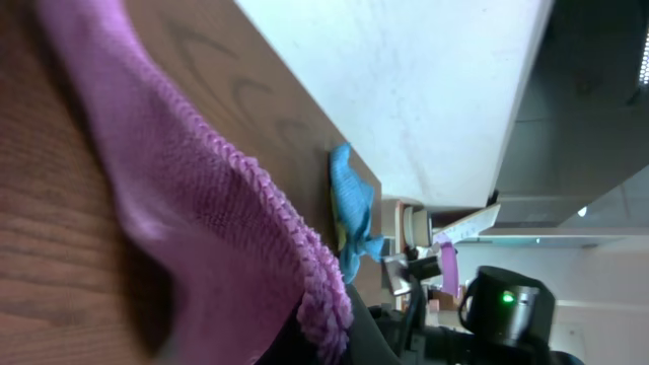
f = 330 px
The point at (x=25, y=262) appears at a camera distance of 19.0 centimeters.
In the real scene, the point at (x=294, y=317) and the point at (x=267, y=107) are separated by 40.9 centimeters, point to point.
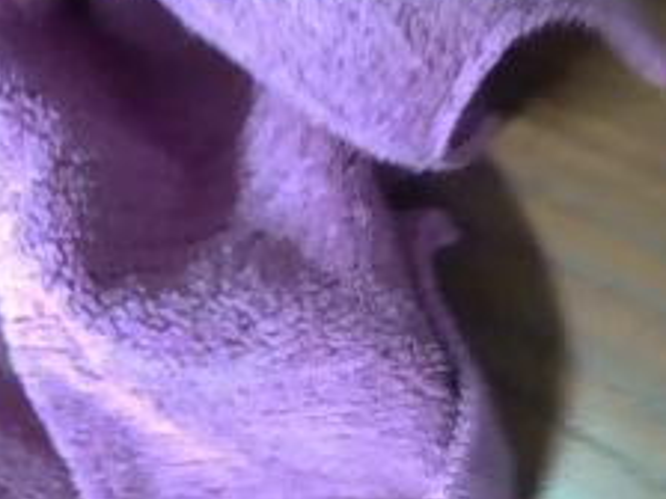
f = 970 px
The point at (x=257, y=420) appears at a camera distance of 19.6 centimeters.
In the real scene, the point at (x=257, y=420) and the point at (x=52, y=96) are separated by 7.5 centimeters, point to point.
